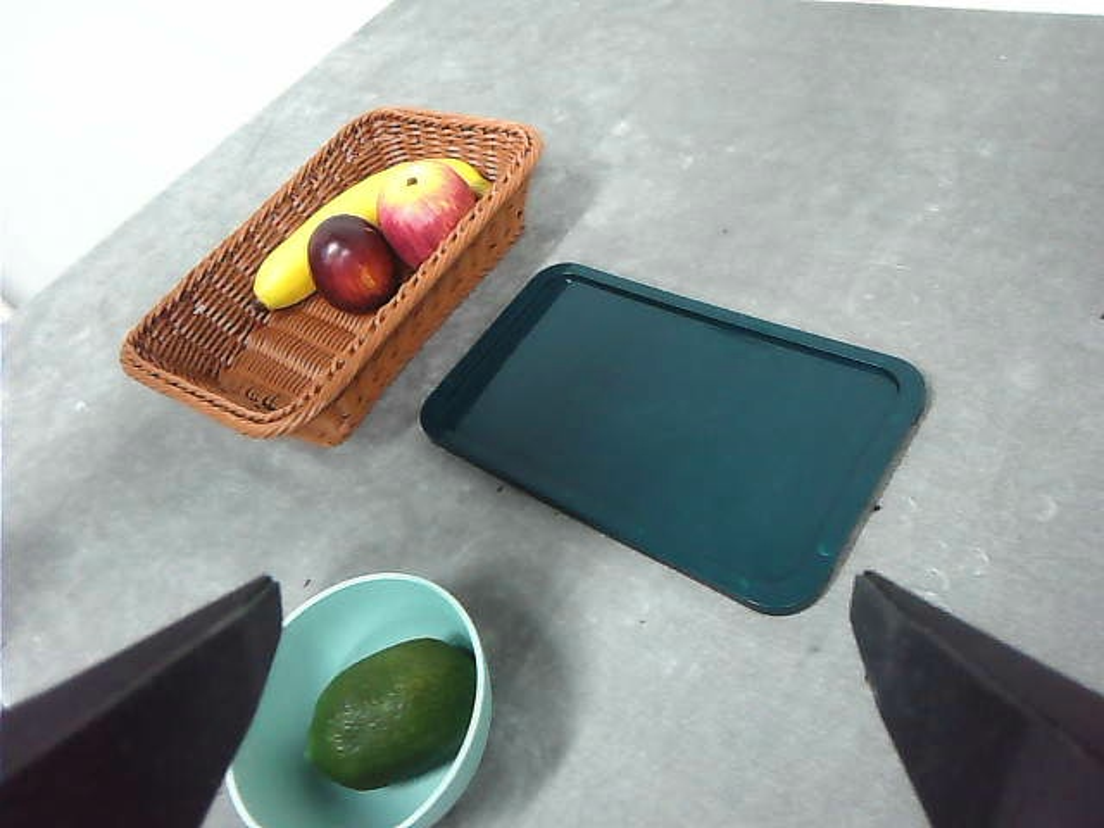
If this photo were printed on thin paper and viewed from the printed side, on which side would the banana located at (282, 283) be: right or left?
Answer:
Left
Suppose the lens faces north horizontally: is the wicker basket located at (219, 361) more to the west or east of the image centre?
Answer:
West
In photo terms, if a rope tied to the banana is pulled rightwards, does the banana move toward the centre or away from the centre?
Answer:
Toward the centre
